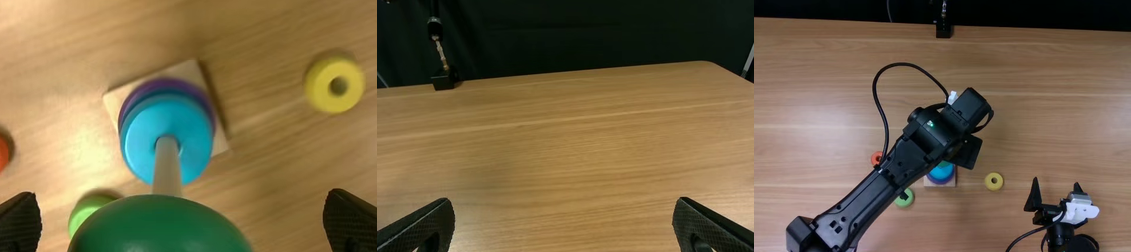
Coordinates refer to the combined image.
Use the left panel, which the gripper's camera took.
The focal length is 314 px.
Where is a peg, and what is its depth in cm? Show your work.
Location: (167, 169)
Edge pixels: (155, 166), (179, 166)
Size in the image = 179 − 155 = 24 px
Actual size ≈ 1.2 cm
Depth = focal length × actual size ÷ size in the image = 314 × 1.2 ÷ 24 = 15.7 cm
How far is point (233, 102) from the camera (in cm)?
28.4
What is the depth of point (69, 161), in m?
0.287
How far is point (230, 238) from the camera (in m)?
0.084
